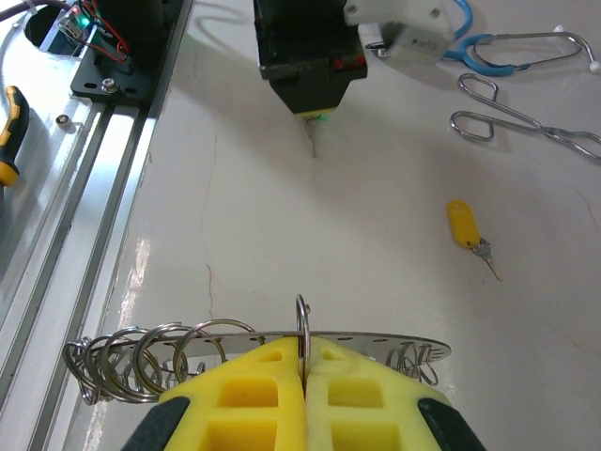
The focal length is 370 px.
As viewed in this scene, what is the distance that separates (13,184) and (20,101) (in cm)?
7.3

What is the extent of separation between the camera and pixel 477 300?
0.941 feet

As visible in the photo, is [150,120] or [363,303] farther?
[150,120]

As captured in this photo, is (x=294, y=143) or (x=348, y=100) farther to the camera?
(x=348, y=100)

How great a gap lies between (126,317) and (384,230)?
0.204 meters

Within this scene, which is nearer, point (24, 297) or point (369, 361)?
point (369, 361)

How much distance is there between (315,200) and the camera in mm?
311

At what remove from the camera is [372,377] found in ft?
0.232

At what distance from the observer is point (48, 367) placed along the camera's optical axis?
22.6 cm

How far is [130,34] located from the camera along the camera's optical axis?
341mm

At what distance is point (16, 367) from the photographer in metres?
0.224

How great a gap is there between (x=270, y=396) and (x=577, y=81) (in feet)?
1.811

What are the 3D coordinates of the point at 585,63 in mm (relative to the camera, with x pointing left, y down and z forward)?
(-367, -207, 467)

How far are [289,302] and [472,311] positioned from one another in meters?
0.141

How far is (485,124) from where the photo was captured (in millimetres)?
386

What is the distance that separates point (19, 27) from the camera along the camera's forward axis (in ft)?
1.184

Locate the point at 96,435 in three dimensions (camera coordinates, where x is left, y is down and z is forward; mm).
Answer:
(118, 122, 213)
